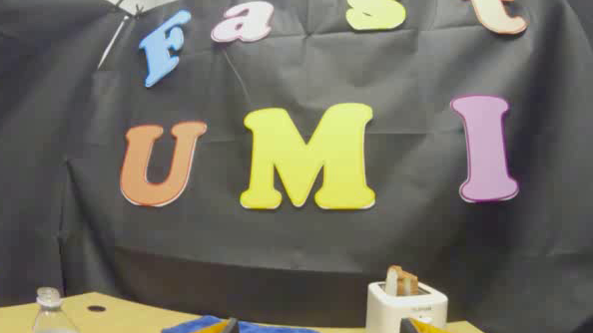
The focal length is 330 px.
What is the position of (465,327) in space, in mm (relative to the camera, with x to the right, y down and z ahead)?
(410, 450, 600)

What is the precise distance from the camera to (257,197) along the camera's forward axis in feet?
2.69

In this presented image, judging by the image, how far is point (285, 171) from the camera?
82.4 cm

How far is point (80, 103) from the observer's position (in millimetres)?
1072

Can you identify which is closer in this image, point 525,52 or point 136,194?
point 525,52

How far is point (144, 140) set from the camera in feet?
3.23

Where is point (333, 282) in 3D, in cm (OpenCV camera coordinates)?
(8.6, 31.8, 71.1)

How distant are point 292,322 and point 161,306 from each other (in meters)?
0.41

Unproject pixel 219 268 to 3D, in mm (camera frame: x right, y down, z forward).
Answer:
(-210, 303, 781)

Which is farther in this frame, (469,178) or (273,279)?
(273,279)

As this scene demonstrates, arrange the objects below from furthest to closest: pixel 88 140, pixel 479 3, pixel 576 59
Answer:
pixel 88 140
pixel 479 3
pixel 576 59

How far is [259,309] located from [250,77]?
767 mm

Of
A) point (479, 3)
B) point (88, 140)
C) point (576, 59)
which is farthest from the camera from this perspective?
point (88, 140)

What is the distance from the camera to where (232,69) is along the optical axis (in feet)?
3.23

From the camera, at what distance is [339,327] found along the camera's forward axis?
2.290 feet

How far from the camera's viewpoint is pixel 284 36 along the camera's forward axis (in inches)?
38.75

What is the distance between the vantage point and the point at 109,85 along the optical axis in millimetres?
1132

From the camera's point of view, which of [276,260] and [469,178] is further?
[276,260]

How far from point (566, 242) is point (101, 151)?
148.3 centimetres

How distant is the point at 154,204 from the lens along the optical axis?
0.89 m

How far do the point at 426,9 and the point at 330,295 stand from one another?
104.0 centimetres

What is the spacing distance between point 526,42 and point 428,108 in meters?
0.43

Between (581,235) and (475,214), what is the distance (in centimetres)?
31.0
